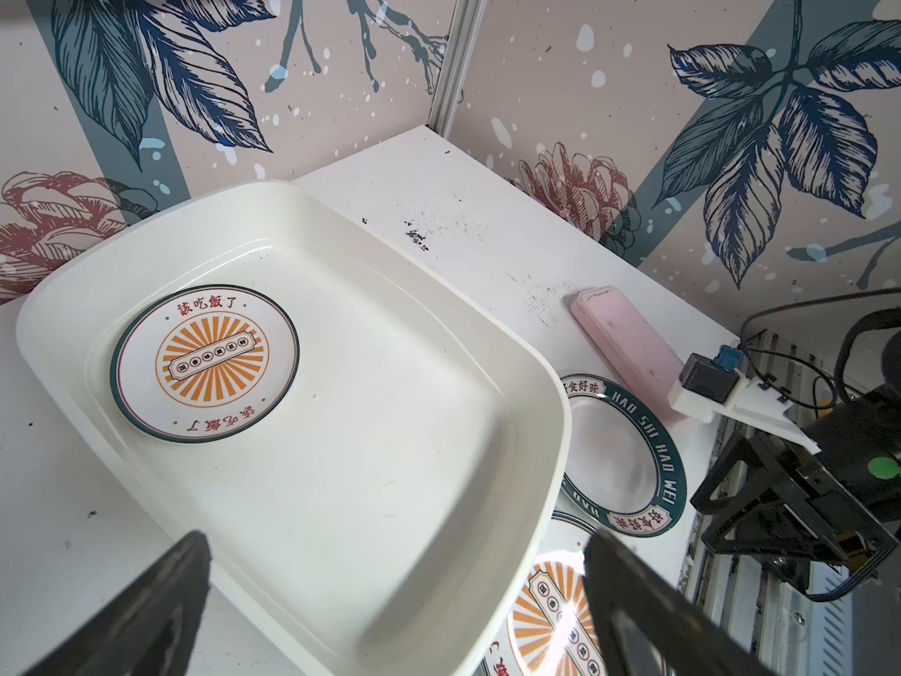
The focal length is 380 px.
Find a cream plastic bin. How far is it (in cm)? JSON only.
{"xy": [370, 510], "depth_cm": 36.6}
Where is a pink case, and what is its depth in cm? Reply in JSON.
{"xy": [640, 355], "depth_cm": 52.3}
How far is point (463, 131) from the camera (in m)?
0.847
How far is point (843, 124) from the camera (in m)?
0.481
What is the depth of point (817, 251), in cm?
56.0
